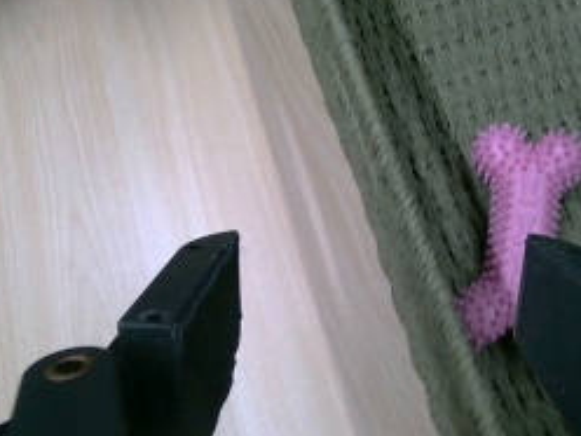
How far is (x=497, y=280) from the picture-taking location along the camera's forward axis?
0.23m

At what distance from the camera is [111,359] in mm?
70

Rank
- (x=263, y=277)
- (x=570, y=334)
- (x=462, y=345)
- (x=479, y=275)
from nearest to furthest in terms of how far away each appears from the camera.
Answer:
(x=570, y=334), (x=462, y=345), (x=479, y=275), (x=263, y=277)

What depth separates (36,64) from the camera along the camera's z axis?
0.37m

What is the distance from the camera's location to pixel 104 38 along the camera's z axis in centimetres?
36.3

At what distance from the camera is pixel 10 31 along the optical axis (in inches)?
14.97

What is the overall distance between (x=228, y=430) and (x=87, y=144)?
0.20 meters

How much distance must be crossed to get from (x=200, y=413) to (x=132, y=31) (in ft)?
1.10

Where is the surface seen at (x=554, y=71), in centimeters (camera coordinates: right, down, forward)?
(15.4, -8.6, 28.7)

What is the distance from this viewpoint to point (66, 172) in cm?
33.4

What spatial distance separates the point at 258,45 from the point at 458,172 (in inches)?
6.08

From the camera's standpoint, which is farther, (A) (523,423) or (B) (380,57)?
(B) (380,57)

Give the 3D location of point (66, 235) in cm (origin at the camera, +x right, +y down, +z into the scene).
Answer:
(-13.5, 1.1, 32.0)

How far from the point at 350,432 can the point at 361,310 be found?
6.2 cm

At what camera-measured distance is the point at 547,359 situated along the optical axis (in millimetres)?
86

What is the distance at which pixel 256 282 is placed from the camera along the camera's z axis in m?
0.29

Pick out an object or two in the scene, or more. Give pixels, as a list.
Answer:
- pink spiked rubber bone toy (518, 223)

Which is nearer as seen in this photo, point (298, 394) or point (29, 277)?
point (298, 394)
